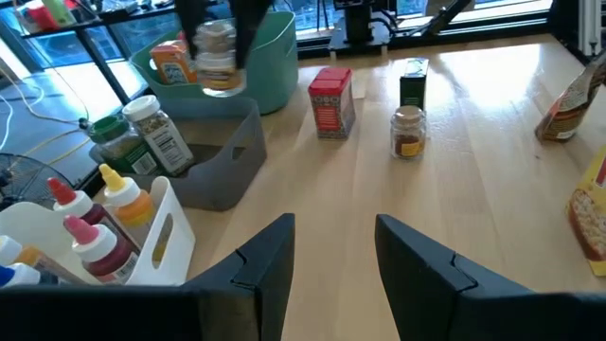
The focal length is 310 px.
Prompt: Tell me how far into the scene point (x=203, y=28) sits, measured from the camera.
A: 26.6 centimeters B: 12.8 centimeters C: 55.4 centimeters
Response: A

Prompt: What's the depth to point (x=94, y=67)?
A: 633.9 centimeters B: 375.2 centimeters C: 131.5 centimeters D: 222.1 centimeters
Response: B

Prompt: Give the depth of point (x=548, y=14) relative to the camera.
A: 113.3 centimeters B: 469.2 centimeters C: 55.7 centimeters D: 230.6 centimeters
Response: C

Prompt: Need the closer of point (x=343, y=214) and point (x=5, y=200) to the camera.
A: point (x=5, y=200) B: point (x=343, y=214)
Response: B

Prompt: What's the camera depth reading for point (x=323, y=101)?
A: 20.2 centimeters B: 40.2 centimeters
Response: B

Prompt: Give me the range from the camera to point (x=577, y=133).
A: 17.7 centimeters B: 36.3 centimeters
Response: B

